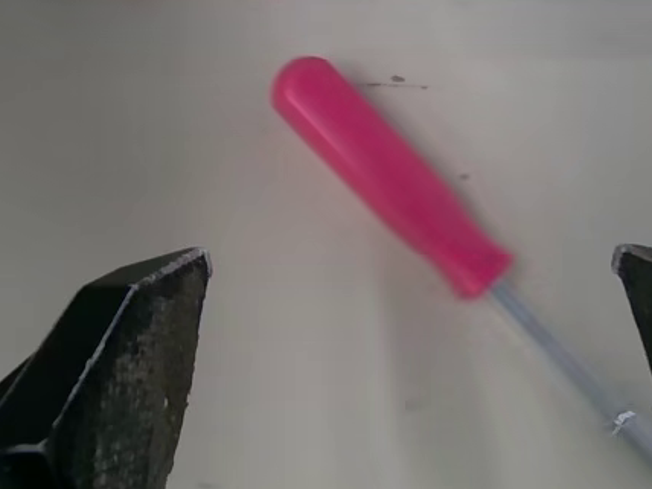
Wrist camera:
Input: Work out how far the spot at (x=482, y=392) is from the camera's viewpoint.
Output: Around 0.17 metres.
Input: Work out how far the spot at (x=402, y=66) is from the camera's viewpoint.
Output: Around 0.19 metres.
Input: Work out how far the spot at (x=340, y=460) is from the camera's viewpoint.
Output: Around 0.16 metres.
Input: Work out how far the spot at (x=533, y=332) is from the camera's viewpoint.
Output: Around 0.18 metres.
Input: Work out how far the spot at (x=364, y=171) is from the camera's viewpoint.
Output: Around 0.17 metres.
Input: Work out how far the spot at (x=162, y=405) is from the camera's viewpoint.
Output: Around 0.08 metres.
